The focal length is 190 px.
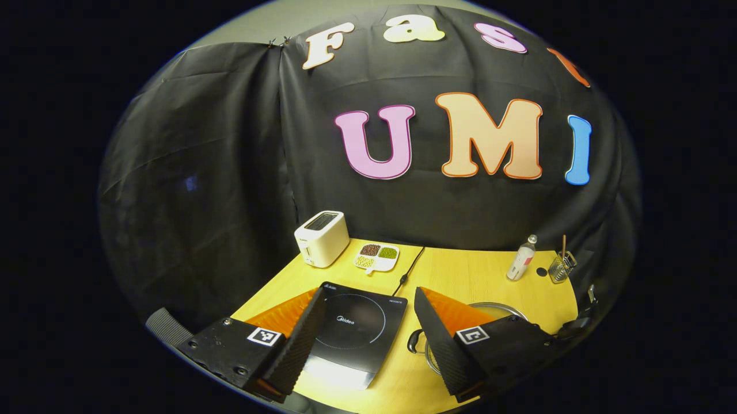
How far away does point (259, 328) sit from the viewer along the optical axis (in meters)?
0.067

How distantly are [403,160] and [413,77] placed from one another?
0.345m

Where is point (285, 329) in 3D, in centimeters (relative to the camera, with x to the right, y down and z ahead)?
(-4.7, 7.6, 7.6)

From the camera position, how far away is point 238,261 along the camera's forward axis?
23.79 inches

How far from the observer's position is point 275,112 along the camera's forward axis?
2.220 ft

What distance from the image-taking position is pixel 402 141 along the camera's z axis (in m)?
0.560

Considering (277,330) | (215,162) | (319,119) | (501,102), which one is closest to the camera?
(277,330)

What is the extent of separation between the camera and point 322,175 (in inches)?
29.28

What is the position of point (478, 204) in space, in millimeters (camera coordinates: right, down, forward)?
(379, -25, 551)

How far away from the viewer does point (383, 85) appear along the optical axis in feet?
1.620

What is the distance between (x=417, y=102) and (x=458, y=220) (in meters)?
0.483

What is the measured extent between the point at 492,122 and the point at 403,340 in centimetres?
73.6

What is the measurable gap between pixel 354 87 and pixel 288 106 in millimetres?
342

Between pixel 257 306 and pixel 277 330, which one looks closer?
pixel 277 330

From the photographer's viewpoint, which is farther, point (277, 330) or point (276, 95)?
point (276, 95)

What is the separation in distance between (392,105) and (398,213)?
44.3 centimetres

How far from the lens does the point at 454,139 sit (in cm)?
48.7

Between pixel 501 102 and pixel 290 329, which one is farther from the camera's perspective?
pixel 501 102

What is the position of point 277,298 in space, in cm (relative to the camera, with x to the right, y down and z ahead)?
(-30.4, 33.3, 49.9)

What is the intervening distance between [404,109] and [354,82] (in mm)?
235

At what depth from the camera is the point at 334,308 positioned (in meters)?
0.405

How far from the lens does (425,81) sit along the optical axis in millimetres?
439

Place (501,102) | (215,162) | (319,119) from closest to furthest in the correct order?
(501,102) → (215,162) → (319,119)
